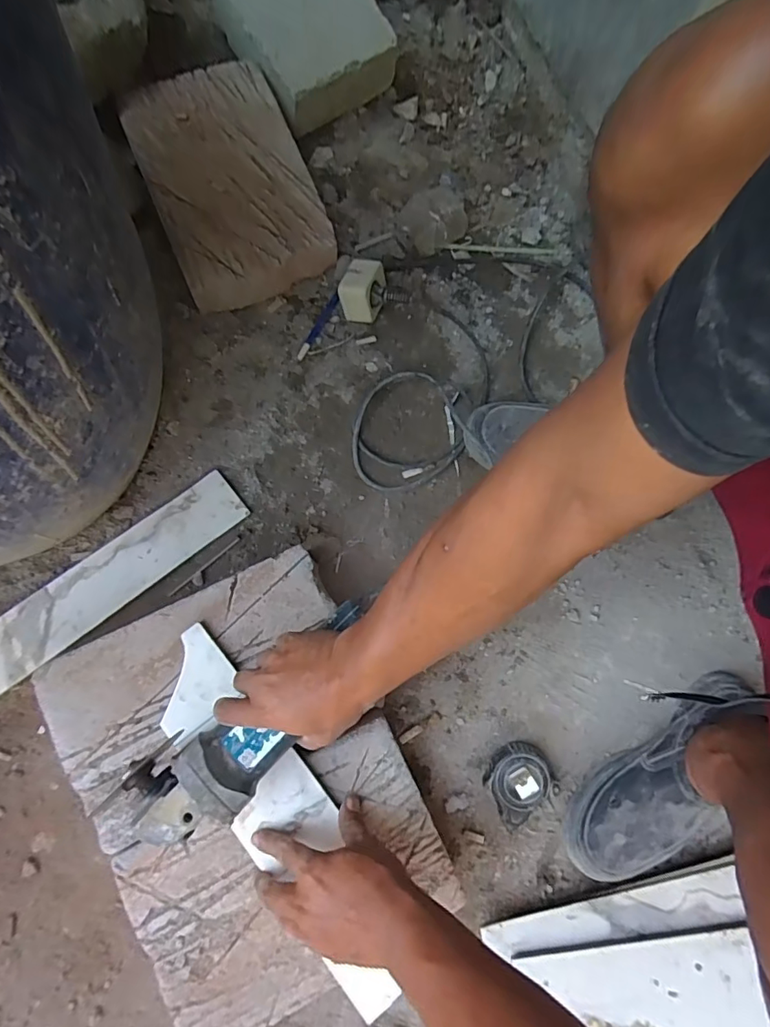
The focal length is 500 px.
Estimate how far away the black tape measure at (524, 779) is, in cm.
57.4
